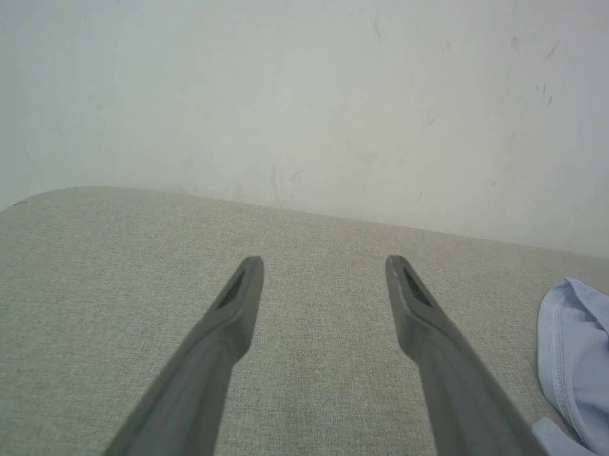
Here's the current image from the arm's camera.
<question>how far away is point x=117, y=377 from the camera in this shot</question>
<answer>19.4 cm</answer>
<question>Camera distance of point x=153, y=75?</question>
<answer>47.2 cm</answer>
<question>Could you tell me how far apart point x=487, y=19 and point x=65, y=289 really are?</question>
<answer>57.1 cm</answer>
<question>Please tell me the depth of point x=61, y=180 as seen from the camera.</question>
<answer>58.0 cm</answer>
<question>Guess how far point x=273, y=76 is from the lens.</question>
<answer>46.4 cm</answer>
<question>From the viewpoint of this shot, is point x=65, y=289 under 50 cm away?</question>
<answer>yep</answer>
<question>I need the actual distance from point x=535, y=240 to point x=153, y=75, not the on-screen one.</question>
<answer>75.5 cm</answer>
